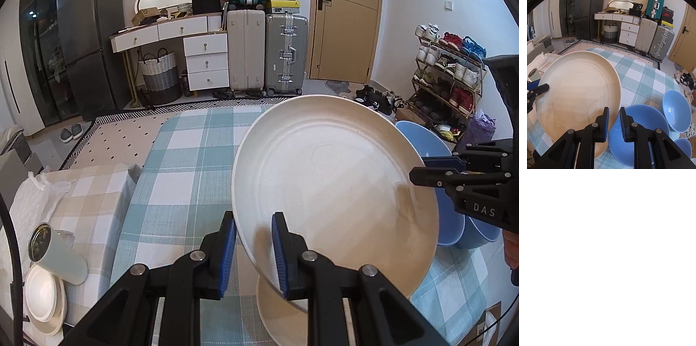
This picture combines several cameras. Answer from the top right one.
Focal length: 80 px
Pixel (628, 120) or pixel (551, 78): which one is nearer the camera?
pixel (628, 120)
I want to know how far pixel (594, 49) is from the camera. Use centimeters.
62.2 cm
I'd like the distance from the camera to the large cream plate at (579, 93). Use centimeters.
15.8 cm
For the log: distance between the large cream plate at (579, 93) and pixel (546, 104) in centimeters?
8.4 cm
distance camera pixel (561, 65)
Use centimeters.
15.7 cm
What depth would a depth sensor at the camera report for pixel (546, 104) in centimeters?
12.6 cm
